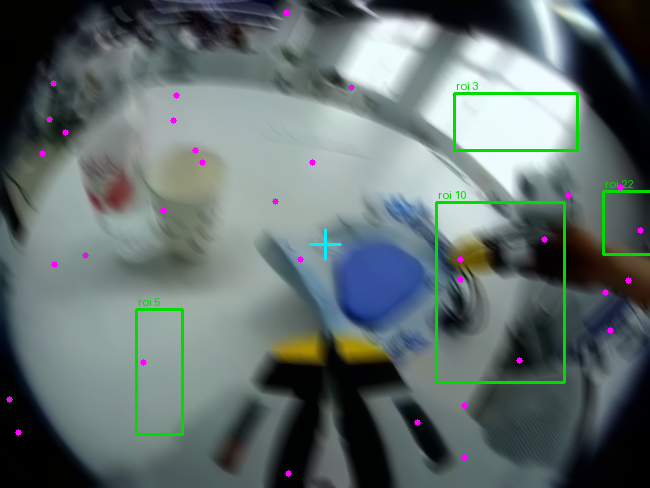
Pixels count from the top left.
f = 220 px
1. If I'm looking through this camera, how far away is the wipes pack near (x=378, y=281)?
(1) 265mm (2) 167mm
(2)
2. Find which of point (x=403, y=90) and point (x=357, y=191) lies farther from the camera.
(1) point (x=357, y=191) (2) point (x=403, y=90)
(2)
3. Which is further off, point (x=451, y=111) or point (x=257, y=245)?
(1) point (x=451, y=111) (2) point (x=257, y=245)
(1)
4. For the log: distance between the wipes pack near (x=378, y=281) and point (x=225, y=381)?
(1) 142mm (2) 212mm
(1)
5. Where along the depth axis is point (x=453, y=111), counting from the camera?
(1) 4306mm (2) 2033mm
(2)
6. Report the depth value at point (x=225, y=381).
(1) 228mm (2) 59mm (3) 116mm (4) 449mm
(3)
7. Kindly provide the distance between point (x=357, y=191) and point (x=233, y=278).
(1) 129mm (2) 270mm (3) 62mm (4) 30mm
(2)
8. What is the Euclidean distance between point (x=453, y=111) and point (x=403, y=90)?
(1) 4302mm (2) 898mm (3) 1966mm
(2)
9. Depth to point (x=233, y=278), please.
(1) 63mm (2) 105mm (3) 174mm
(3)
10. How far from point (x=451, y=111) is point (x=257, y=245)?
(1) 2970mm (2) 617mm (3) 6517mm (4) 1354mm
(1)
